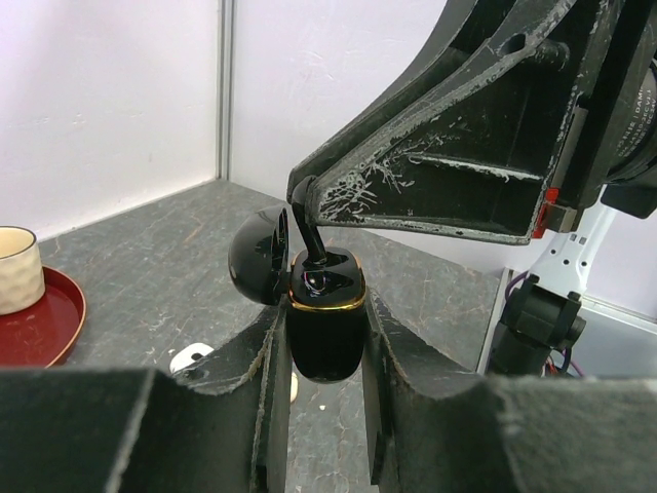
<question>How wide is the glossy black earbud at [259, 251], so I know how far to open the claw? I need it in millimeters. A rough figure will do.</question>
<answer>19 mm</answer>
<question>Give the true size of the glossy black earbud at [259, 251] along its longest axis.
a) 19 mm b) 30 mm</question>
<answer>b</answer>
